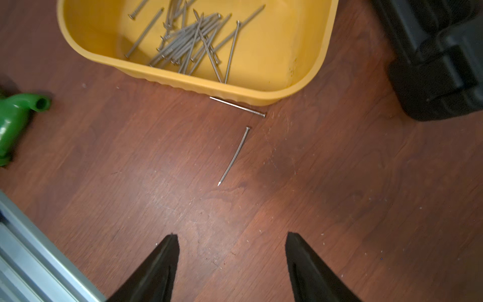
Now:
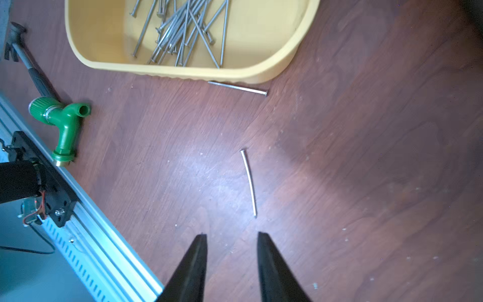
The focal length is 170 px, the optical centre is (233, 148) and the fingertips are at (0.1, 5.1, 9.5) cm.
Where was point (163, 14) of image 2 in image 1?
[169, 26]
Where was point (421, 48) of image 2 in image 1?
[369, 101]
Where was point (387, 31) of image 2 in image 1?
[349, 85]
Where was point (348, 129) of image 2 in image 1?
[325, 152]
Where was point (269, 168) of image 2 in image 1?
[262, 182]
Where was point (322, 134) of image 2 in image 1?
[307, 154]
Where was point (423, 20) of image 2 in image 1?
[369, 83]
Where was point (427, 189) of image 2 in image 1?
[375, 199]
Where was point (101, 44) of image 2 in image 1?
[93, 36]
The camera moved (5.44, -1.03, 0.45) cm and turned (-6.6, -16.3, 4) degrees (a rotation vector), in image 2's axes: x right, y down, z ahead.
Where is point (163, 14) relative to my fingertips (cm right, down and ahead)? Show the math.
In image 1: (169, 26)
Lens distortion: small
With the camera's turn undone = (169, 26) rotated by (6.6, 16.3, -4) degrees = (208, 8)
Shift in x = 208 - 163 = 45 px
Pixels from centre = 208 - 233 = -25 px
Depth = (focal length * move right - pixels from centre * move ahead) / shift = (170 * 5.44 - (-25) * 0.45) / 45 = (924.8 - (-11.25)) / 45 = 936.05 / 45 = 20.8 cm
Right of the camera ~ -8.6 cm
Down from the camera ~ -15.3 cm
Offset = (right, down, depth) - fingertips = (-8.6, -15.3, 20.8) - (0.1, 5.1, 9.5) = (-8.7, -20.4, 11.3) cm
Between the fingers? no
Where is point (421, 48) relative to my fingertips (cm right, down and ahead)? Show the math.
In image 1: (369, 101)
Lens distortion: small
With the camera's turn undone = (369, 101) rotated by (6.6, 16.3, -4) degrees = (481, 41)
Shift in x = 481 - 421 = 60 px
Pixels from centre = 481 - 233 = 248 px
Depth = (focal length * move right - pixels from centre * move ahead) / shift = (170 * 5.44 - 248 * 0.45) / 60 = (924.8 - 111.6) / 60 = 813.2 / 60 = 13.6 cm
Right of the camera ~ 15.2 cm
Down from the camera ~ -7.4 cm
Offset = (right, down, depth) - fingertips = (15.2, -7.4, 13.6) - (0.1, 5.1, 9.5) = (15.1, -12.5, 4.1) cm
Between the fingers? no
